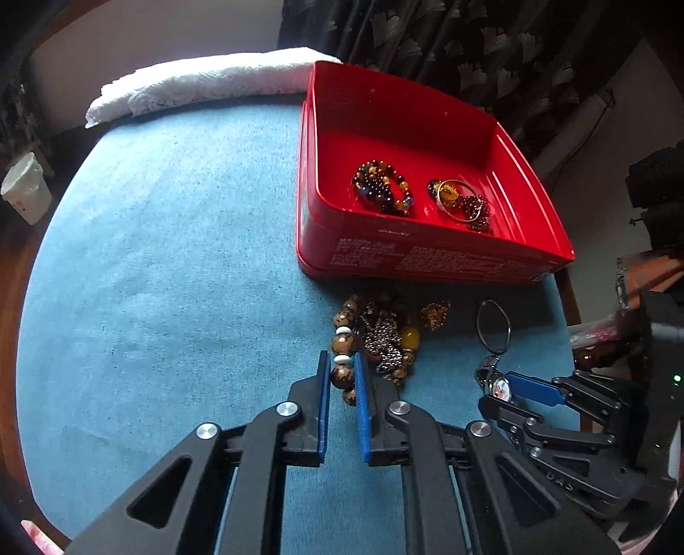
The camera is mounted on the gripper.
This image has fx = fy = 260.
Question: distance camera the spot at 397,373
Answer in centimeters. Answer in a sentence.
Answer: In this image, the depth of the spot at 397,373 is roughly 14.5 cm.

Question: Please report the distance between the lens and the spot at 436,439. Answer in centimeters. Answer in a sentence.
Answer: Seen from the camera, the spot at 436,439 lies at a depth of 6.1 cm.

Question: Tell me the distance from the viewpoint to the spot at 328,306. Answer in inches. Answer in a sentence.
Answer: The spot at 328,306 lies at roughly 6.5 in from the camera.

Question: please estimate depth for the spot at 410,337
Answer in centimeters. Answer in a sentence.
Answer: Along the camera's viewing axis, the spot at 410,337 is 15.8 cm out.

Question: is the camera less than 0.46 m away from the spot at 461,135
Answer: yes

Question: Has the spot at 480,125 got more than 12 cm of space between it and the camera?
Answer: yes

